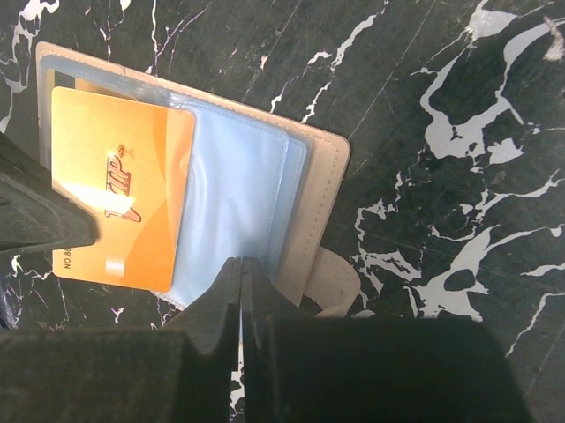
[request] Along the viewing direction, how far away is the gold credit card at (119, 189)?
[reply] The gold credit card at (119, 189) sits about 15.0 centimeters away.
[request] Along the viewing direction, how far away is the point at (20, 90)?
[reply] The point at (20, 90) sits about 19.6 centimeters away.
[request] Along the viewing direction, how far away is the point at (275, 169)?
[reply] The point at (275, 169) sits about 13.5 centimeters away.
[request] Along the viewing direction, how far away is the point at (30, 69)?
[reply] The point at (30, 69) sits about 18.7 centimeters away.
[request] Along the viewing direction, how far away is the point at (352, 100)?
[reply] The point at (352, 100) sits about 12.3 centimeters away.
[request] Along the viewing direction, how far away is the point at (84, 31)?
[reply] The point at (84, 31) sits about 16.4 centimeters away.
